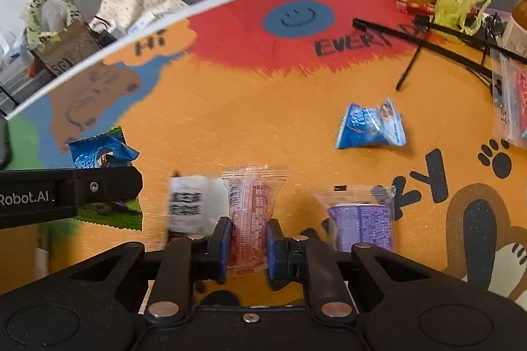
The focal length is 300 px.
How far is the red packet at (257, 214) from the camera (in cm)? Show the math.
Actual size ≈ 5.0 cm
Opposite edges: (253, 165), (262, 264)
Size in the image = √((262 - 253)² + (264 - 165)²) = 99 px
Depth = focal length · actual size / size in the image = 300 · 5.0 / 99 = 15.2 cm
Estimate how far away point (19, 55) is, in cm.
138.6
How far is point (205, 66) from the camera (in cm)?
34.9
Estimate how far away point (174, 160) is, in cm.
28.6
